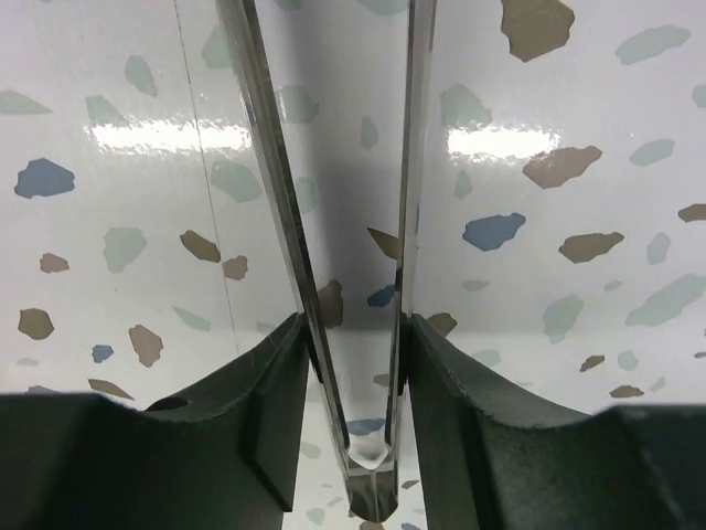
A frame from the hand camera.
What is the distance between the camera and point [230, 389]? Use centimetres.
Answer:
Approximately 8.3 centimetres.
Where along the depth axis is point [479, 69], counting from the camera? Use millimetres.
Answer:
I'd say 109 millimetres.
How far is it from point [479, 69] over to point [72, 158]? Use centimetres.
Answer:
approx 11.5 centimetres
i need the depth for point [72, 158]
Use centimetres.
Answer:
Approximately 12.3 centimetres.
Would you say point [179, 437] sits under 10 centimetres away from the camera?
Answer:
Yes
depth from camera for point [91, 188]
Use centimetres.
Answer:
About 12.8 centimetres.
